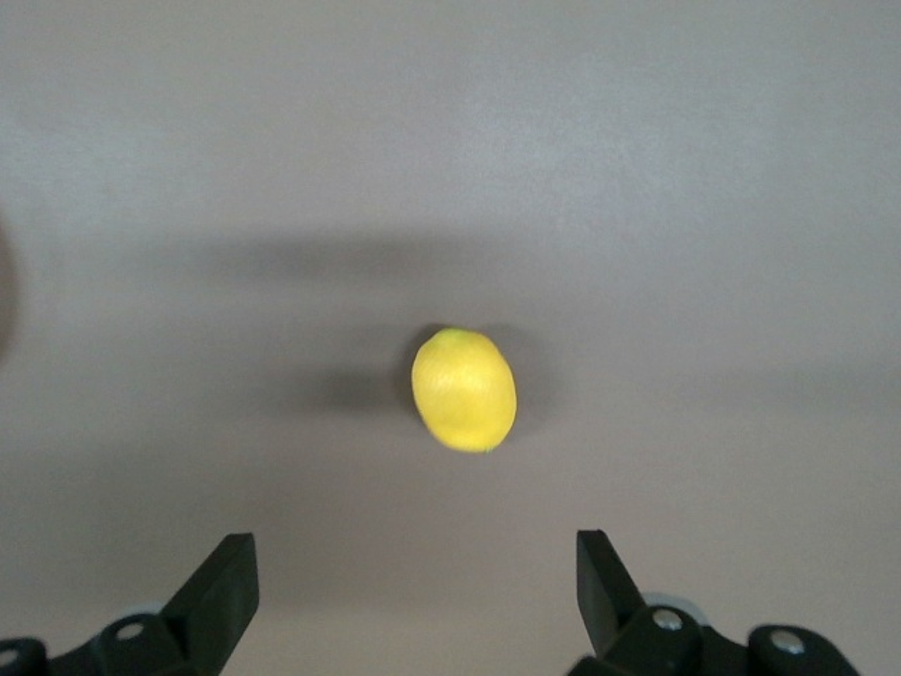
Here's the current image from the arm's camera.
In this image, the lemon near column 465, row 387 sits on the gripper's right.
